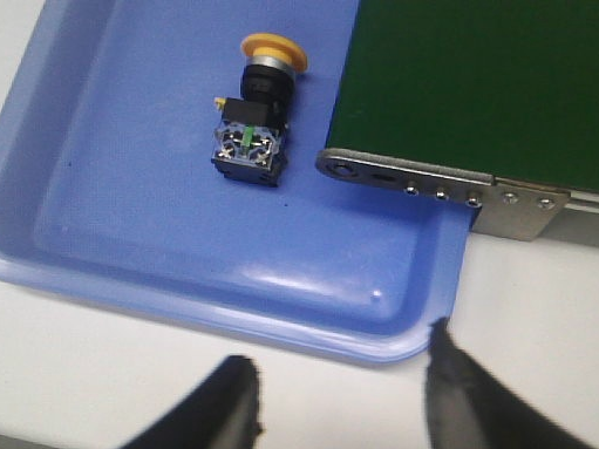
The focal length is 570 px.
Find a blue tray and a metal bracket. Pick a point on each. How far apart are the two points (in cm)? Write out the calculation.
Blue tray: pixel (101, 204), depth ≈ 33.2 cm
Metal bracket: pixel (518, 210), depth ≈ 27.8 cm
Difference across the image ≈ 22.4 cm
Depth difference = 33.2 - 27.8 = 5.4 cm
Straight-line distance = √(difference across the image² + depth difference²) = √(22.4² + 5.4²) = 23.0 cm
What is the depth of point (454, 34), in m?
0.28
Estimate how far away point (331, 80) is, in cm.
34.4
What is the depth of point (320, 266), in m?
0.32
